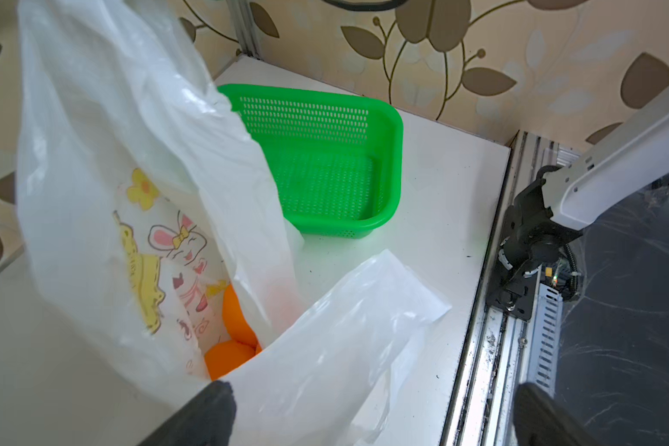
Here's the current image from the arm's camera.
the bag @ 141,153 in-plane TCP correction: 6.1in left, 1.8in up
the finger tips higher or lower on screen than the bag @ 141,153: lower
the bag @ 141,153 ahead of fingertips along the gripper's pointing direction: 5.1in
